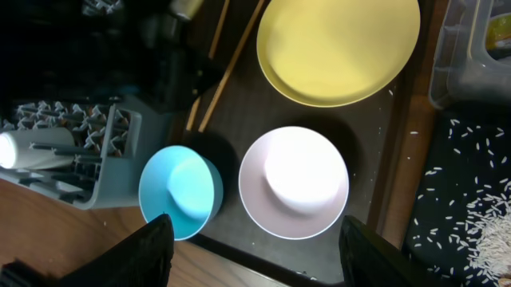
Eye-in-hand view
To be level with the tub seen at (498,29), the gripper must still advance 18.8 centimetres.
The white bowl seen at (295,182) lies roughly 22.5 centimetres from the fingertips.
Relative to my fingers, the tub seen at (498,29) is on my right.
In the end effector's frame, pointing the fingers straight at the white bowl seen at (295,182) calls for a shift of 4.9 centimetres to the right and 10.4 centimetres down.
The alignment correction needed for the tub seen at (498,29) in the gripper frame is 22.4 centimetres to the right and 6.8 centimetres up.
